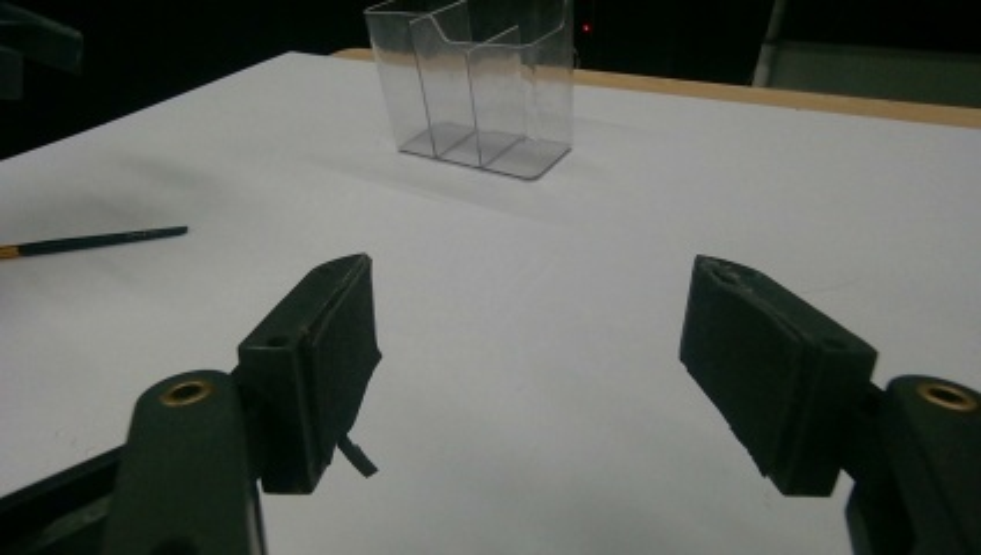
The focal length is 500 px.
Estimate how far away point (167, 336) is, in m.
0.25
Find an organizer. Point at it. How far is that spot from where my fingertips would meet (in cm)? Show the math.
Where the fingertips would meet: at (529, 306), depth ≈ 11.2 cm
Organizer: at (470, 54), depth ≈ 29.8 cm
Ahead = object depth − fingertip depth = 29.8 − 11.2 = 18.6 cm
Right of the fingertips ≈ -2.0 cm
Down from the fingertips ≈ -13.9 cm
Distance = √(ahead² + right² + down²) = √(18.6² + (-2.0)² + (-13.9)²) = 23.3 cm
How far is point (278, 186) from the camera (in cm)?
36.9
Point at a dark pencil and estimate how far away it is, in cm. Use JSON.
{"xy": [58, 246], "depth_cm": 32.7}
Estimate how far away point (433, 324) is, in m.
0.24
